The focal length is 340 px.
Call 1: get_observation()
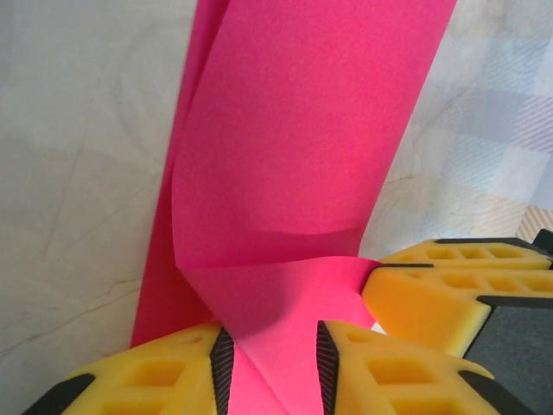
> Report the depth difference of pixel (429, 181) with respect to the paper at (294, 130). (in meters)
Pixel (429, 181) is farther by 0.089 meters.
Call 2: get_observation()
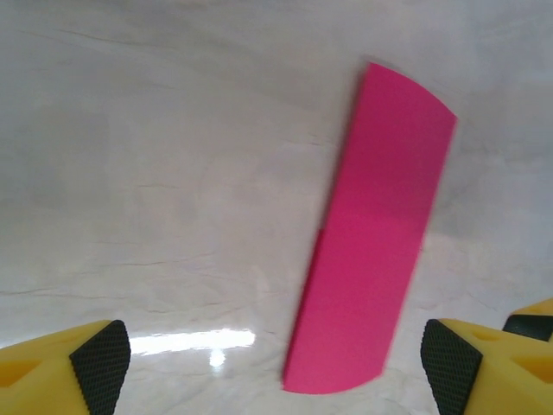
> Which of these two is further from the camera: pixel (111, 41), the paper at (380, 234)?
That's the paper at (380, 234).
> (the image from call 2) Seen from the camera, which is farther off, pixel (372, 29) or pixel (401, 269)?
Pixel (401, 269) sits farther back.
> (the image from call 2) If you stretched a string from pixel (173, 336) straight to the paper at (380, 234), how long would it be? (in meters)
Just about 0.140 meters.
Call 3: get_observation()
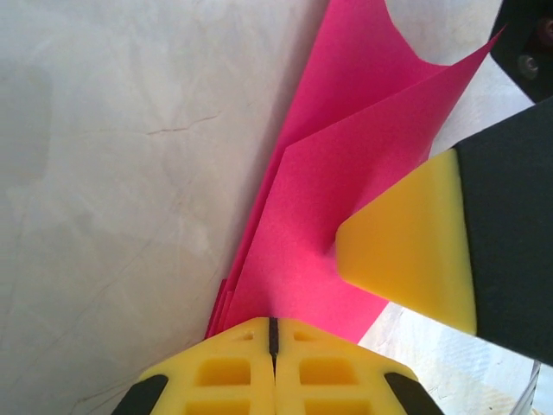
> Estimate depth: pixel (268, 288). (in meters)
That's 0.097 meters.
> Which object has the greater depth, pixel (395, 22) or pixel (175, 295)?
Looks like pixel (395, 22).
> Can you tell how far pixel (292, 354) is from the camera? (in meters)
0.070 meters, roughly.
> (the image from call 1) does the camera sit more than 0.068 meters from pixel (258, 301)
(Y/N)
Y.
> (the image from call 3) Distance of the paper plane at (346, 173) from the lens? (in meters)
0.110 meters or so.
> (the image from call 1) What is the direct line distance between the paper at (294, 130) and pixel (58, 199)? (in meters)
Approximately 0.057 meters.
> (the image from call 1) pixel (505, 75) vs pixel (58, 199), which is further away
Pixel (505, 75) is deeper.
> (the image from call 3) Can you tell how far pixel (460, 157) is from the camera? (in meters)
0.065 meters.
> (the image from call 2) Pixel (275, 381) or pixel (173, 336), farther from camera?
Pixel (275, 381).
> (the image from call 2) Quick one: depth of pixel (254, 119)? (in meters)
Looks like 0.163 meters.
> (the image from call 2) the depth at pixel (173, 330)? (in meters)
That's 0.160 meters.
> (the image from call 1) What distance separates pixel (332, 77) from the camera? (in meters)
It's roughly 0.092 meters from the lens.
